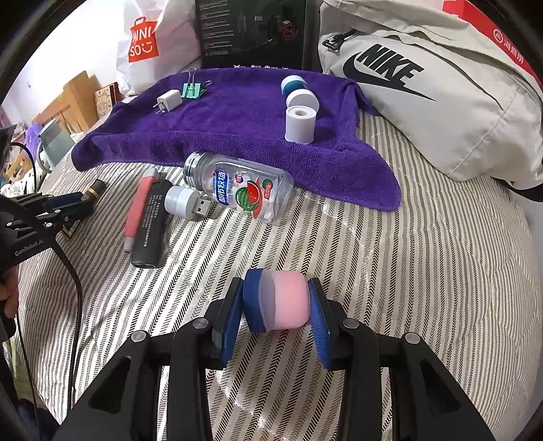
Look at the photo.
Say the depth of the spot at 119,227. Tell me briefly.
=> Looking through the camera, the spot at 119,227 is about 15 cm away.
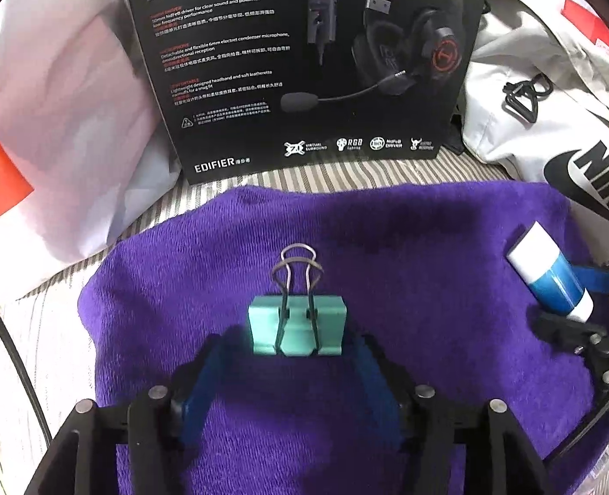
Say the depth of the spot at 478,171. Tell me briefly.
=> Looking through the camera, the spot at 478,171 is about 21 cm away.
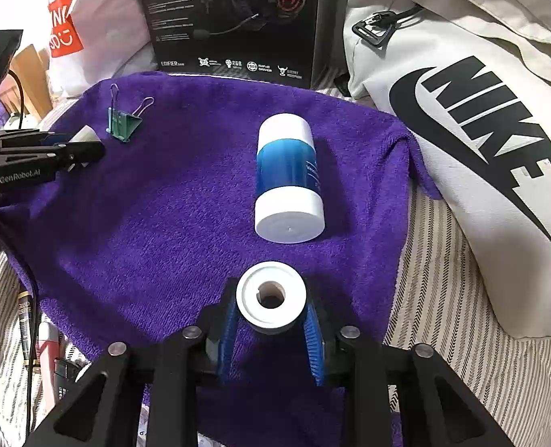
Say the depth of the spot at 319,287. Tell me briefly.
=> Looking through the camera, the spot at 319,287 is about 13 cm away.
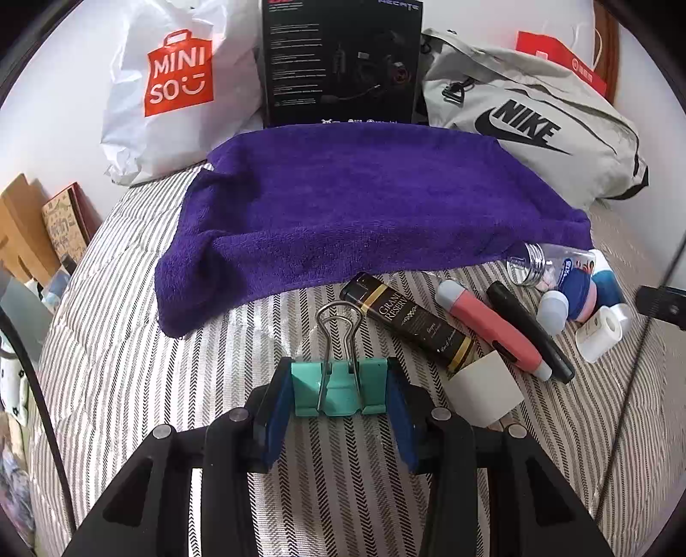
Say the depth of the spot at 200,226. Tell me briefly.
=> Looking through the camera, the spot at 200,226 is about 14 cm away.
